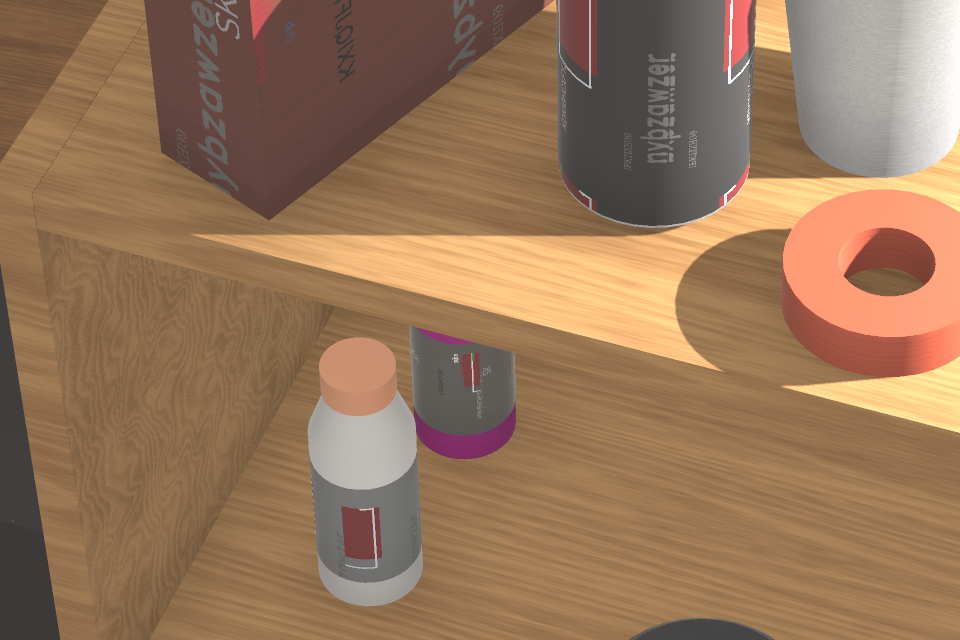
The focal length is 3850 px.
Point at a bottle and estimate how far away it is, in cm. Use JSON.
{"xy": [364, 477], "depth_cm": 151.2}
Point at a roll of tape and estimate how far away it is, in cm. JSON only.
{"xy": [862, 316], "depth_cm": 125.2}
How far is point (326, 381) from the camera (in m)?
1.49
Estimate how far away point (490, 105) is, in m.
1.35
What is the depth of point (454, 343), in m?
1.57
